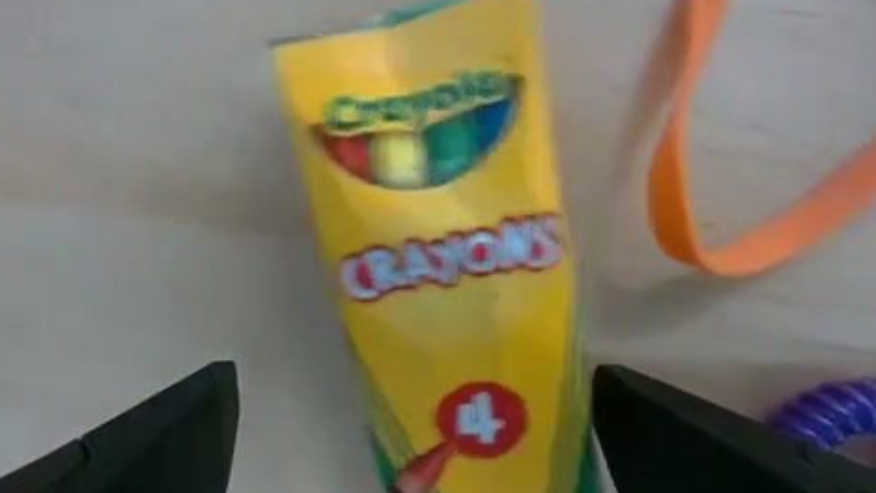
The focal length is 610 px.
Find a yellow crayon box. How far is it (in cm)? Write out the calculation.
Position in the image: (413, 92)
Opposite edges: (341, 308), (573, 266)
Size in pixels = √((573 − 341)² + (308 − 266)²) = 236 px
Physical size ≈ 3.4 cm
Depth = focal length × physical size ÷ size in pixels = 610 × 3.4 ÷ 236 = 8.8 cm
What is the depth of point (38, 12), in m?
0.094
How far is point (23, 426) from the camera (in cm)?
12.4
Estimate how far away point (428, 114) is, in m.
0.081
